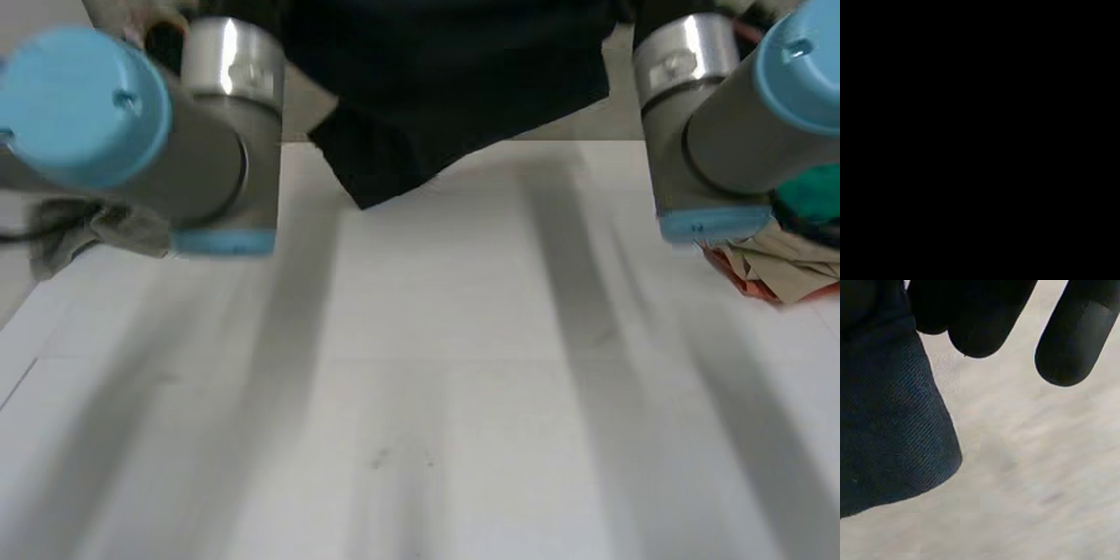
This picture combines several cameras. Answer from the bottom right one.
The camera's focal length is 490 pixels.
Q1. How far from the camera would you say the point at (1102, 462) is?
[A] 11 inches
[B] 24 inches
A1. [B] 24 inches

Q2. What distance separates the point at (985, 509) from the camera?
[A] 22 inches
[B] 72 inches
[C] 12 inches
[D] 39 inches
A2. [A] 22 inches

Q3. Checking: how far is the point at (999, 445) from the point at (1102, 462)?
[A] 2 inches
[B] 5 inches
[C] 1 inch
[D] 3 inches
A3. [B] 5 inches

Q4. I want to know how far the point at (1112, 414) is from the camera.
[A] 24 inches
[B] 13 inches
A4. [A] 24 inches

Q5. how far is the point at (1015, 459) from the point at (989, 360) in real life
[A] 1 inch
[B] 2 inches
[C] 3 inches
[D] 5 inches
A5. [D] 5 inches

